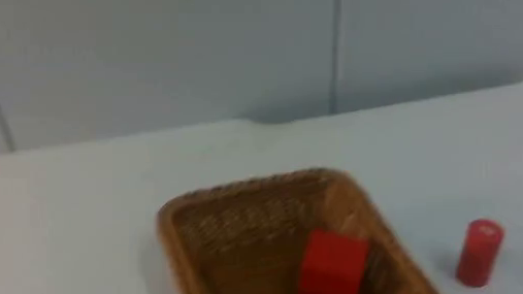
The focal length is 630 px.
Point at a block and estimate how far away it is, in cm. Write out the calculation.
Pixel: (334, 258)
Opposite edges: (302, 266), (360, 280)
Size in pixels = √((360 - 302)² + (280 - 266)²) = 60 px
True size ≈ 4.9 cm
Distance = focal length · true size / size in pixels = 630 · 4.9 / 60 = 51.5 cm
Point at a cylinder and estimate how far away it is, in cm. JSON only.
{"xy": [482, 247], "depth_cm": 55.1}
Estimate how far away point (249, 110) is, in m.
0.818
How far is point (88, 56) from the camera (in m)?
0.709
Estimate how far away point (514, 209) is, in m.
0.663
